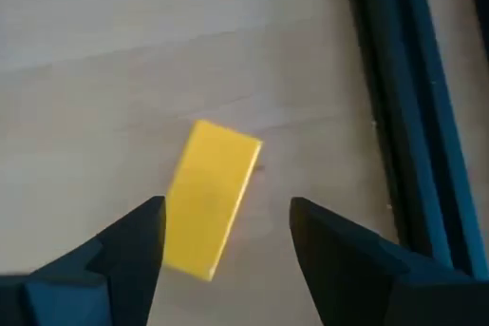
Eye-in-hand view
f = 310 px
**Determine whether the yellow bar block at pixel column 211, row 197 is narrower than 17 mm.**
no

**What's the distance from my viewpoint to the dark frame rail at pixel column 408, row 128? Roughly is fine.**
127 mm

